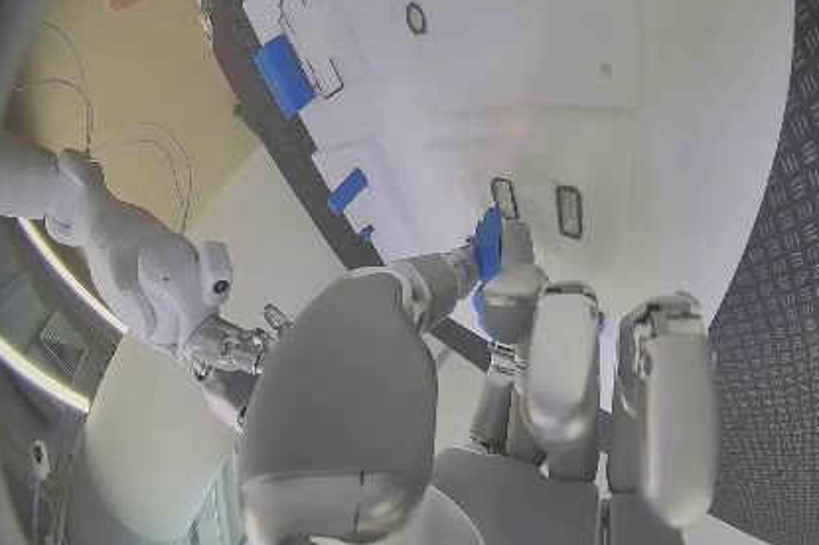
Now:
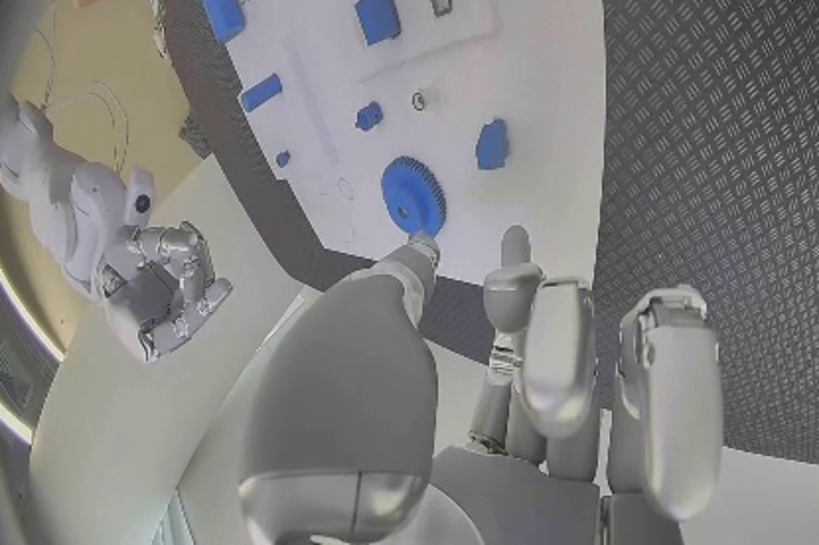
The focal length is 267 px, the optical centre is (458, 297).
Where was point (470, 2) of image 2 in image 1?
[601, 238]
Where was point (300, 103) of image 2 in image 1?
[389, 201]
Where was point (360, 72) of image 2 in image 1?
[462, 213]
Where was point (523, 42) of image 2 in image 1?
[642, 284]
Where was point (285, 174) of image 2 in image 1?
[364, 234]
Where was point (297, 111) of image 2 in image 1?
[383, 204]
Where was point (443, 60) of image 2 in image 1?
[558, 256]
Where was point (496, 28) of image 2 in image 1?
[620, 264]
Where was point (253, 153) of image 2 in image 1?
[325, 190]
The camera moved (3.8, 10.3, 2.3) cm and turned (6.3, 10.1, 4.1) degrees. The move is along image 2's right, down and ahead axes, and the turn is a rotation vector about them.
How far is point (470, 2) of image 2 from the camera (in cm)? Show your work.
In image 1: (601, 238)
Lens distortion: too large to triangulate
Depth ≈ 10.2 cm
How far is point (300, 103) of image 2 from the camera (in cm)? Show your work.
In image 1: (389, 201)
Lens distortion: too large to triangulate
Depth ≈ 19.4 cm
